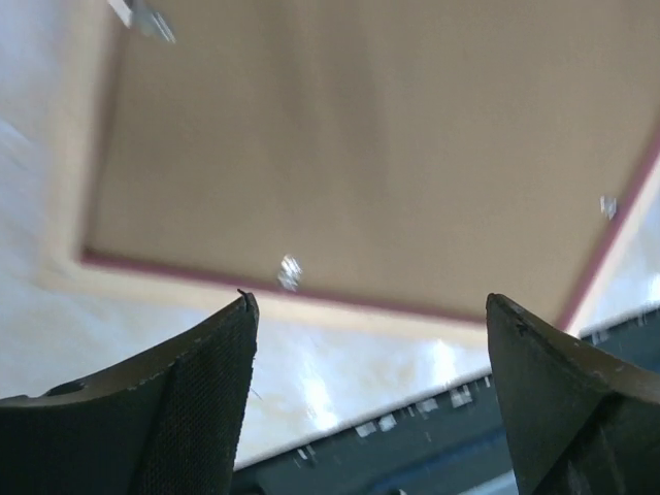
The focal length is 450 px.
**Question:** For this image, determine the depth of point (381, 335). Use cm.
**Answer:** 29.3 cm, roughly.

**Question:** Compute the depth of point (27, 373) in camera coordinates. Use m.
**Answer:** Roughly 0.248 m.

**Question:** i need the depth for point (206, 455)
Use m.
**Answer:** About 0.103 m.

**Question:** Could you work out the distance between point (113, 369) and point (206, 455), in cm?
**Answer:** Best guess: 3.0 cm.

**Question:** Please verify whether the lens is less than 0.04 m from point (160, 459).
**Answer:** nope

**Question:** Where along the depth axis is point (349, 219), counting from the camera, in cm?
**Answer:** I'd say 25.5 cm.

